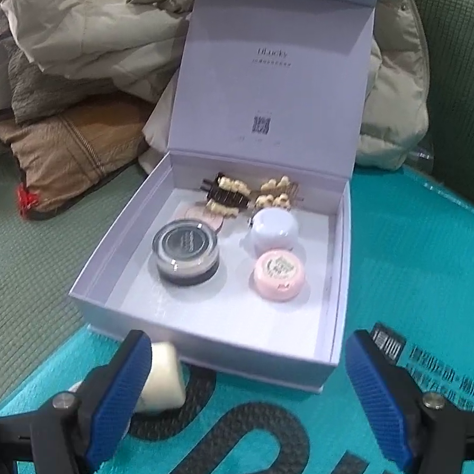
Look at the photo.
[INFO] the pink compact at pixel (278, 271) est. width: 4.7 cm
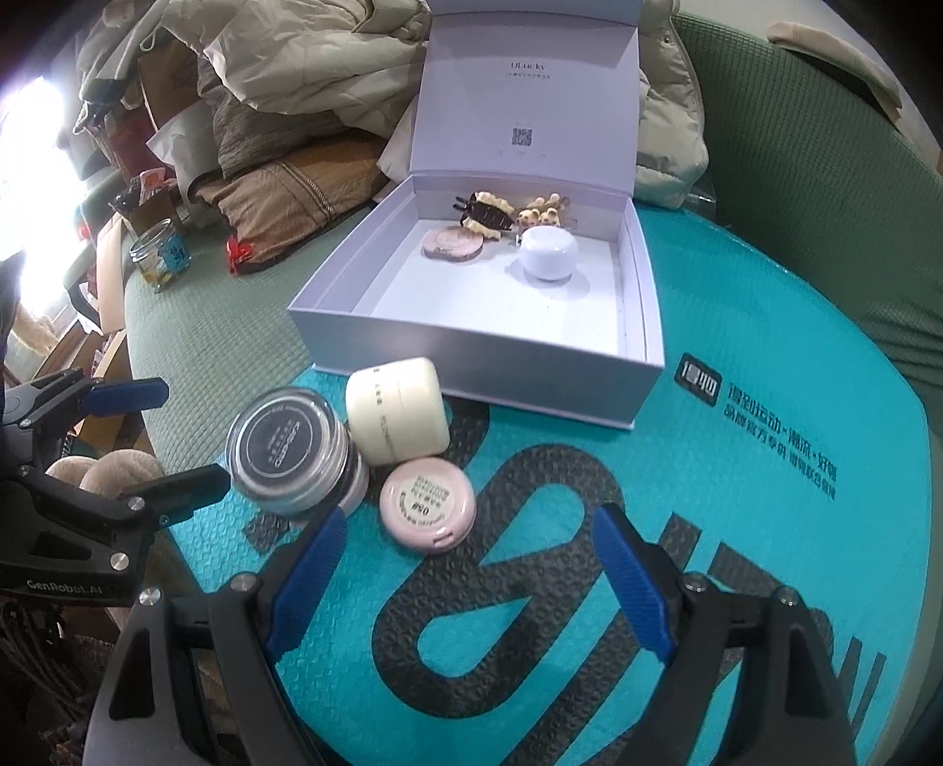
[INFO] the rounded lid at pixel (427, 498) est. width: 4.7 cm
